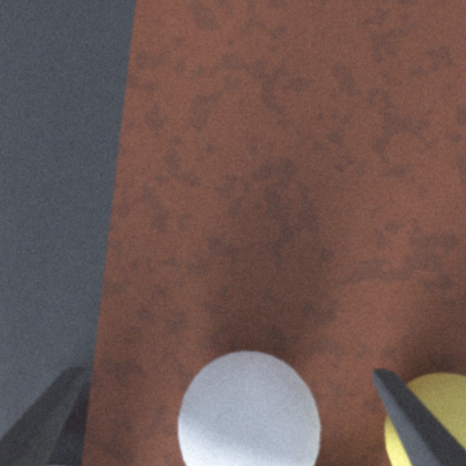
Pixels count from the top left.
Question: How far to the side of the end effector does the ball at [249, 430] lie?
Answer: 0.6 cm to the right

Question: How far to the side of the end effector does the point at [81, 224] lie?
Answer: 4.9 cm to the left

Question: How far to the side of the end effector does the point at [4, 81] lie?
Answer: 7.1 cm to the left

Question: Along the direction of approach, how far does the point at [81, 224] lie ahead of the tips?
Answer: ~3.4 cm

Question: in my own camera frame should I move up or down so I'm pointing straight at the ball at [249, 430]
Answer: Down

